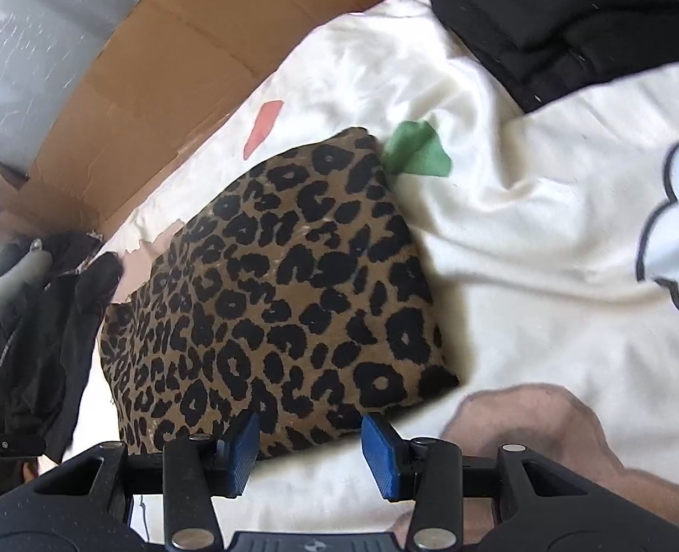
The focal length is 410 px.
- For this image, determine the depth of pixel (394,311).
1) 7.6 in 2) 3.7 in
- 1
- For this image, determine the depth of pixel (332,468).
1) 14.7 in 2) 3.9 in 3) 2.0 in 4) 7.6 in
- 4
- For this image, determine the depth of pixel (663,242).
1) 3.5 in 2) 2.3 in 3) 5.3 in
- 3
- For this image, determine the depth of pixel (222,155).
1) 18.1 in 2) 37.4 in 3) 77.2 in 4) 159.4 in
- 1
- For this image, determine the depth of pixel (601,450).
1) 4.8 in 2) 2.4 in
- 1
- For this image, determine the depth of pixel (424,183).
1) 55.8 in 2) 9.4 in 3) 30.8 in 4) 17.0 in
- 2
